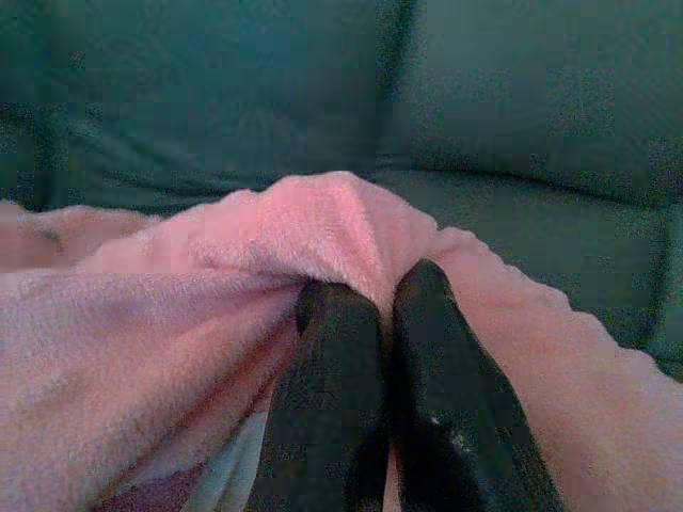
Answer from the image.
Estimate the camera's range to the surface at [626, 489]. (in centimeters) Depth: 7.4 cm.
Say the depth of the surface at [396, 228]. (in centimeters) It's about 9.8 cm away.
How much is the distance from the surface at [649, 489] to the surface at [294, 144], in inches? Somewhere around 23.7 in.
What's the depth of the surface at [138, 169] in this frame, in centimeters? Maybe 62.7 cm.
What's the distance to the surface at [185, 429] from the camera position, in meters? Somewhere near 0.083 m.
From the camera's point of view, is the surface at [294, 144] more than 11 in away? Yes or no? yes
